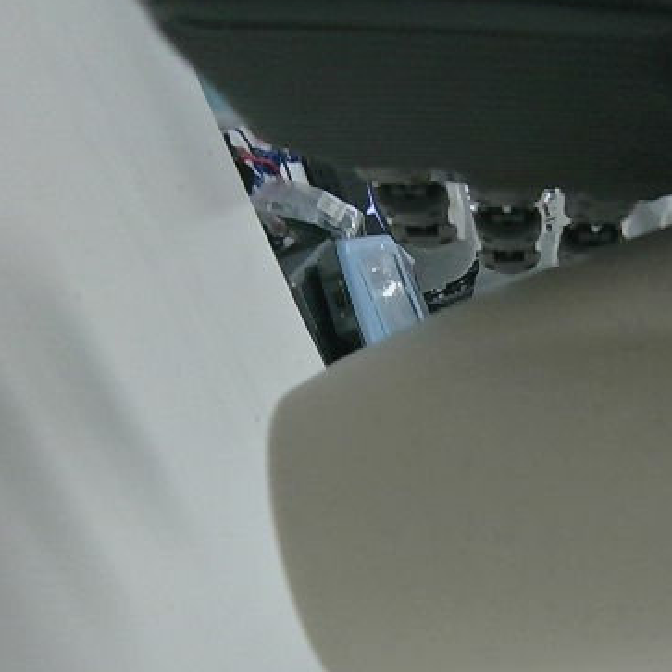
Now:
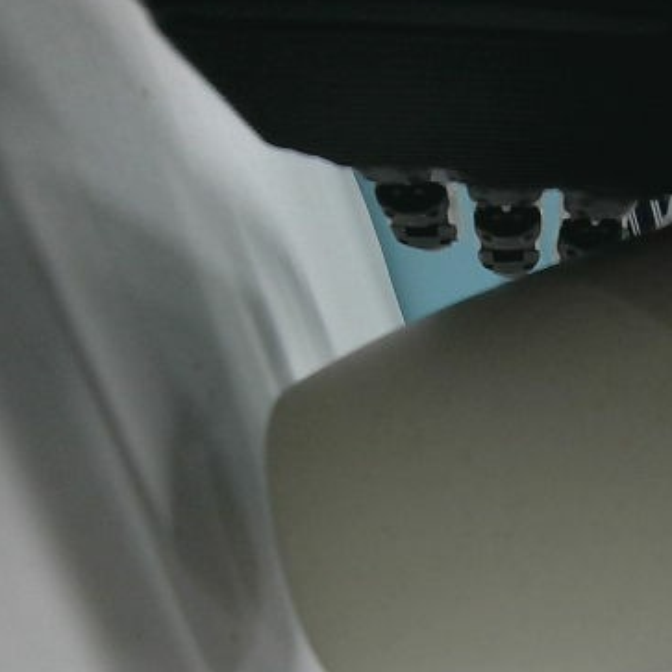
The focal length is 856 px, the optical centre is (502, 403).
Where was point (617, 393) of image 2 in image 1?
moved
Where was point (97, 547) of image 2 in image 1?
out of view
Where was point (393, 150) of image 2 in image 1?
on the gripper
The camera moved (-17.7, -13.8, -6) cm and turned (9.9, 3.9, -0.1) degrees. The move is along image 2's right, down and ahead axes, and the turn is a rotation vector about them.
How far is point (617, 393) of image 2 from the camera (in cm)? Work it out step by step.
Match in image 1: it moved, so can't triangulate
Estimated depth ≈ 10.9 cm
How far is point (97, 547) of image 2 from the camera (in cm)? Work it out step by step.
Match in image 1: out of view, so can't triangulate
Estimated depth ≈ 10.6 cm
